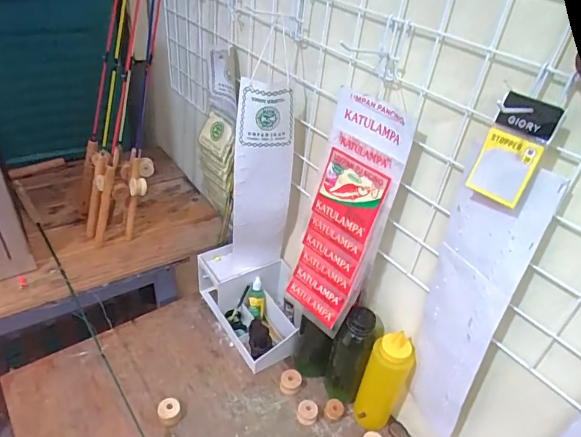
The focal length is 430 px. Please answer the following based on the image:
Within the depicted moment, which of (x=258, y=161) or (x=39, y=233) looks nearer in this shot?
(x=258, y=161)

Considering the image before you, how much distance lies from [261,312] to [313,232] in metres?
0.27

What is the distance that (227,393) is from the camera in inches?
28.24

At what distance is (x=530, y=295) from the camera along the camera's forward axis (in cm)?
45.2

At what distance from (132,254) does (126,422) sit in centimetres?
30.7

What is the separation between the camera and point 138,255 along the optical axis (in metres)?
0.84

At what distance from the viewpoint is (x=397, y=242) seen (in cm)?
58.3

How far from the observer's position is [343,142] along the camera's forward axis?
0.56 m

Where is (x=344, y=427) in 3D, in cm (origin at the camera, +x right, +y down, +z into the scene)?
(8.7, 33.3, 68.2)

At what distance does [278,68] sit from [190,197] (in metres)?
0.42

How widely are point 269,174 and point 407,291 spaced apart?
0.898 ft

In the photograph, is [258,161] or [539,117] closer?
[539,117]

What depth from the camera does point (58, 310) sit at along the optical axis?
0.78m

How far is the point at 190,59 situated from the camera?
35.43 inches

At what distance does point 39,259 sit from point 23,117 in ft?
1.22

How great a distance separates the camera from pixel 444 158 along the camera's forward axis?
47.3 centimetres

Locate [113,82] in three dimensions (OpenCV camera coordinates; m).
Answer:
(-0.310, -0.239, 0.752)

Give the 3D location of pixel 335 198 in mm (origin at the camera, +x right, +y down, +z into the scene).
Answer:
(61, -27, 581)

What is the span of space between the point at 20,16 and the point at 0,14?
0.03m

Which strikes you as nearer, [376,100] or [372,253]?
[376,100]

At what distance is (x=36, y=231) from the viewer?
2.881 feet

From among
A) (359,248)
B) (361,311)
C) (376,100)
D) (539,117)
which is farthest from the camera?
(361,311)

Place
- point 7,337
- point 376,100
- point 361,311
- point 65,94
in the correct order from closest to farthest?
point 376,100 → point 361,311 → point 65,94 → point 7,337
